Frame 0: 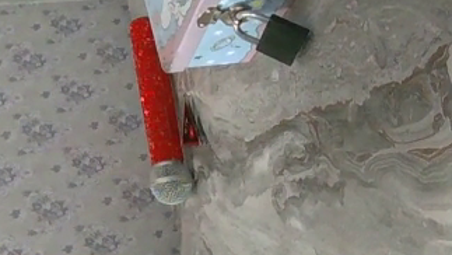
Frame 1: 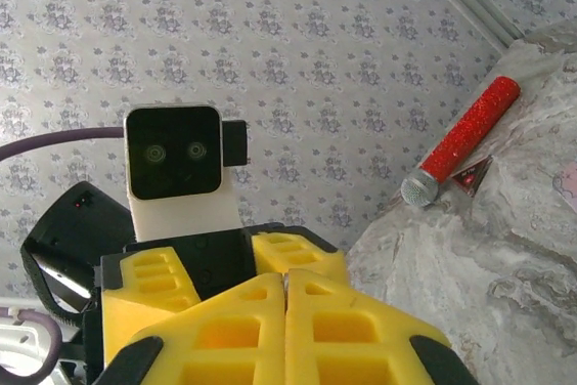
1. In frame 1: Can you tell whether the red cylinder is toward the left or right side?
right
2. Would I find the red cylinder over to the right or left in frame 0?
left
